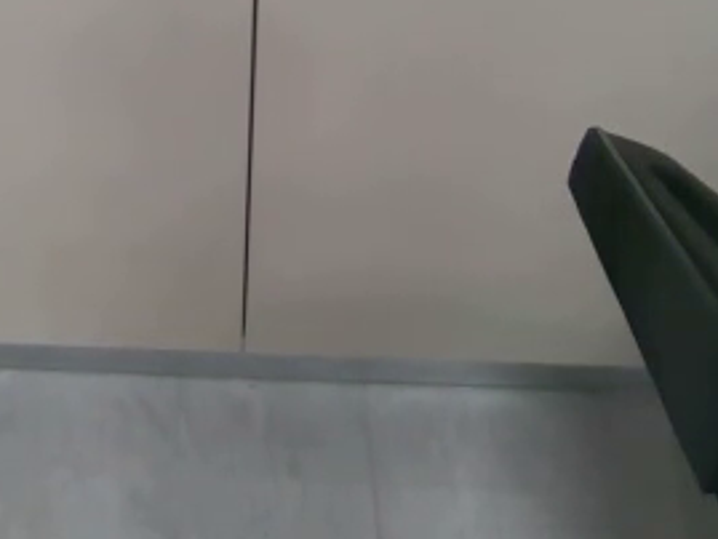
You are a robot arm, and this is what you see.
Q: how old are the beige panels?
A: can't tell from a photo
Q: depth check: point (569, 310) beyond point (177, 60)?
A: Yes
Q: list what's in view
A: beige panels, grey strip, grey surface, dark gripper part
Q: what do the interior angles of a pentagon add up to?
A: They add up to 540 degrees.
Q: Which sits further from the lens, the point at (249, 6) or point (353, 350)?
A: point (353, 350)
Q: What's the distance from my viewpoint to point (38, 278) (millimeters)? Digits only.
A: 654
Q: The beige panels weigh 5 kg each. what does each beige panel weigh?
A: 5 kg
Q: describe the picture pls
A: Two flat beige panels with a thin dark gap between them sit next to a grey strip and a mottled grey surface, with a dark angular part coming in from the right.
